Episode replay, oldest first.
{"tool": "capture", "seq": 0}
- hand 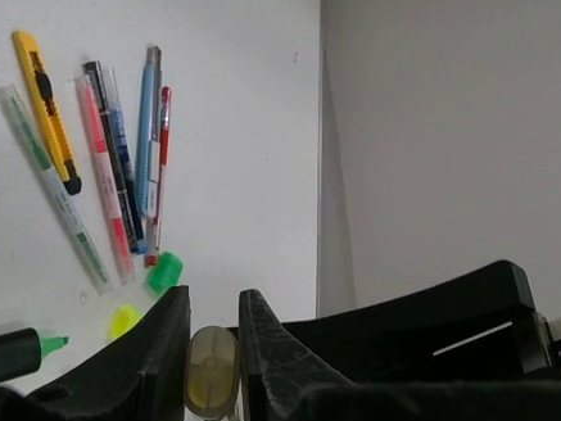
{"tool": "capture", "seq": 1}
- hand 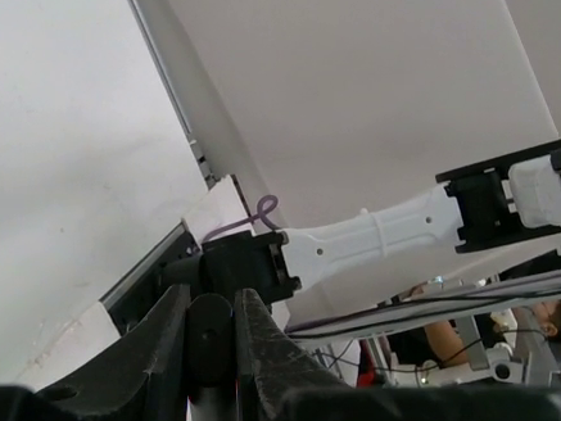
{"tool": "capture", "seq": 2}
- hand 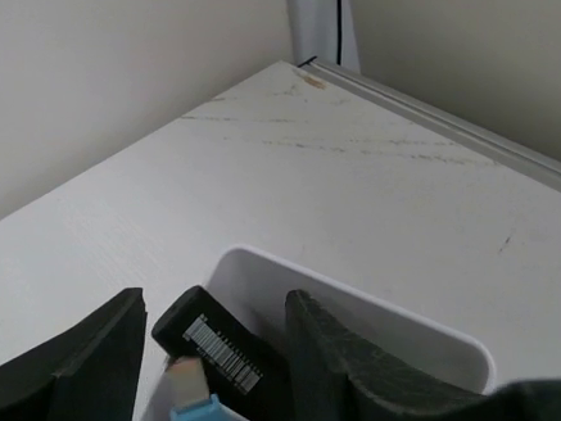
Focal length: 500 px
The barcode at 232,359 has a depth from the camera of 17 centimetres.
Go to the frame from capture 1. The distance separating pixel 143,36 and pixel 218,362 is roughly 65 centimetres.
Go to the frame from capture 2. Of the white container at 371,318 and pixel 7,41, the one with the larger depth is pixel 7,41.
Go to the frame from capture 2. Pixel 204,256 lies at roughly 36 centimetres from the camera.
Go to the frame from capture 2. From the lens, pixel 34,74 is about 39 centimetres away.
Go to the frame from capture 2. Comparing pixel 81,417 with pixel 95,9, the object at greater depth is pixel 95,9.
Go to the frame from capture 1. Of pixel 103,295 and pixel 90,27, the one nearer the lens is pixel 103,295.
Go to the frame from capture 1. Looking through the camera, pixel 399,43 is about 73 centimetres away.
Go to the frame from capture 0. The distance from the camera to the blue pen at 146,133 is 40 centimetres.
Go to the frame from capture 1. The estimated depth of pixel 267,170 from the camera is 81 centimetres.
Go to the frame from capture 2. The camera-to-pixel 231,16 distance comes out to 49 centimetres.
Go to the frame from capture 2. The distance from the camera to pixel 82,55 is 41 centimetres.
